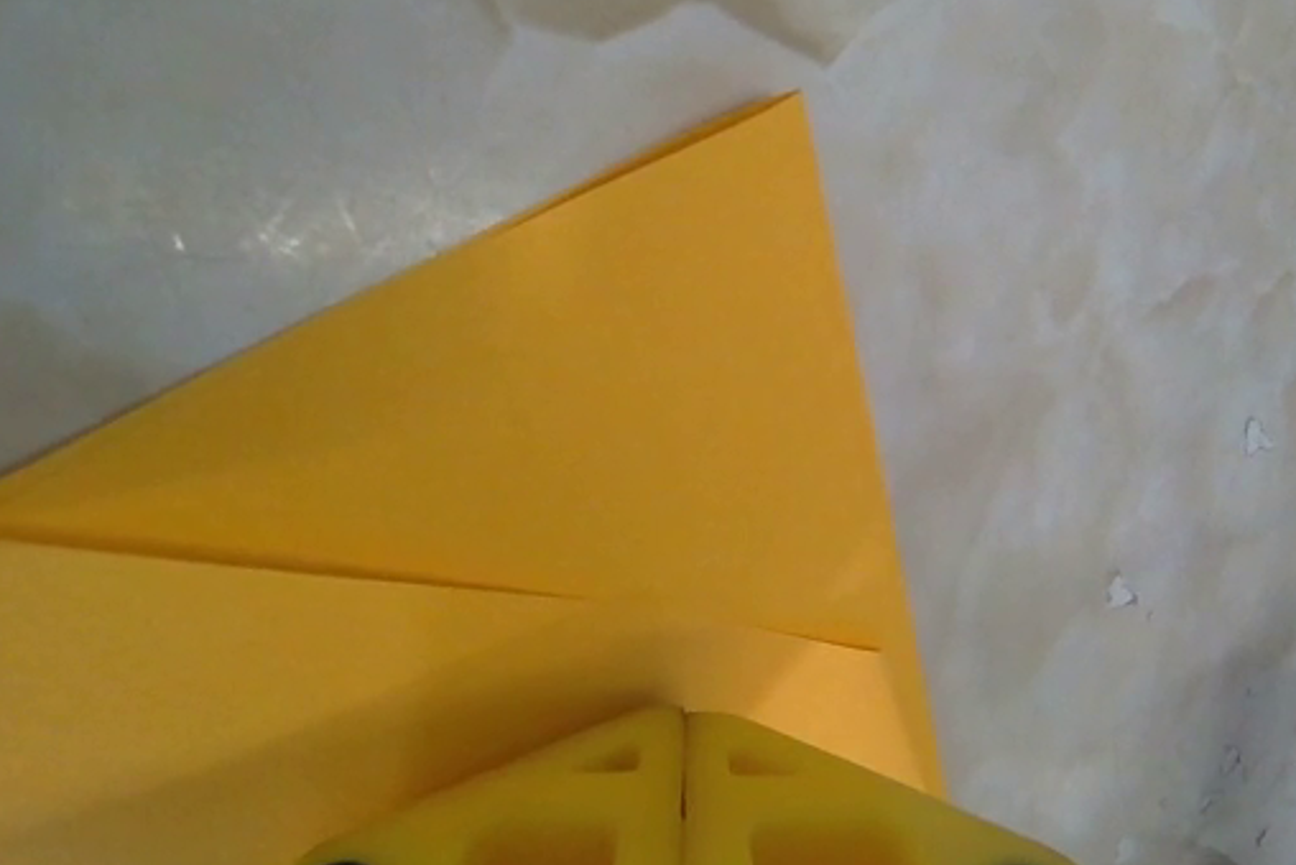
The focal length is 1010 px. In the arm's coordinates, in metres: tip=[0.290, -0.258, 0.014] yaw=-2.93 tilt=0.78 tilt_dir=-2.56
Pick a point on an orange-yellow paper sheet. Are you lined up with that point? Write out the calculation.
Orange-yellow paper sheet: pixel (593, 414)
Spot straight below the gripper: (667, 753)
Error right in the image ~ -0.009 m
Error up in the image ~ 0.035 m
Image right, in the arm's axes = (cos(yaw), sin(yaw)) = (cos(-2.93), sin(-2.93)) = (-0.978, -0.210)
Image up, in the arm's axes = (-sin(yaw), cos(yaw)) = (0.210, -0.978)
Move = error right * image right + error up * image up = -0.009 * (-0.978, -0.210) + 0.035 * (0.210, -0.978) = (0.016, -0.032) m
Target = tip + move = (0.290, -0.258) + (0.016, -0.032) = (0.306, -0.290) m
Distance to move = sqrt(0.016**2 + (-0.032)**2) = 0.036 m
Lined up (within 0.02 m)? 0.036 >= 0.02, so no
